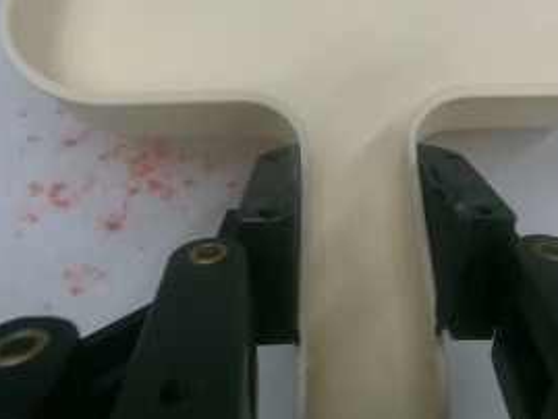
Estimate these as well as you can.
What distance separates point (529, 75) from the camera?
Point (529, 75) sits about 10.8 cm away.
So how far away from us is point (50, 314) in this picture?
Roughly 13.9 cm.
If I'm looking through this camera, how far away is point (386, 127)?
The depth is 10.9 cm.
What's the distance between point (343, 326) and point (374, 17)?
It's about 8.4 cm.
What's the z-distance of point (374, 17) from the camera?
That's 12.3 cm.
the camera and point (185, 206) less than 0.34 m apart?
Yes
